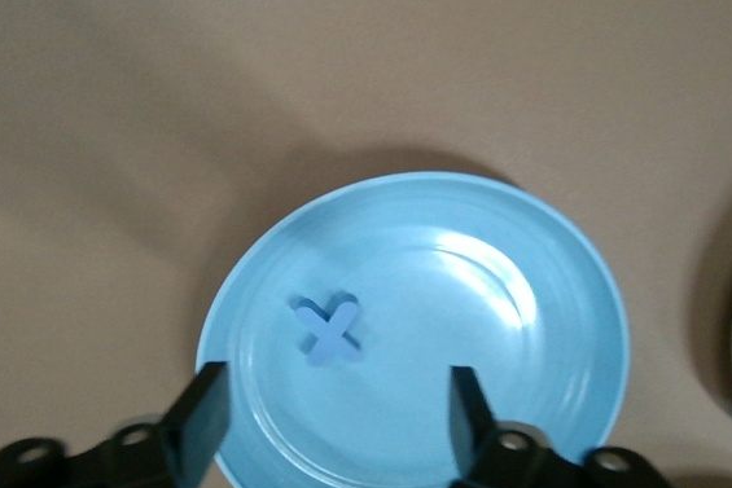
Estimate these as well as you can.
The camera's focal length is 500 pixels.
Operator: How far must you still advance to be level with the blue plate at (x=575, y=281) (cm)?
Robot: about 7.0 centimeters
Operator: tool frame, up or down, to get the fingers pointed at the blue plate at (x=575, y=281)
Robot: up
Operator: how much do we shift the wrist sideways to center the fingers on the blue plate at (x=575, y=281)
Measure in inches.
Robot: 4.1 inches right
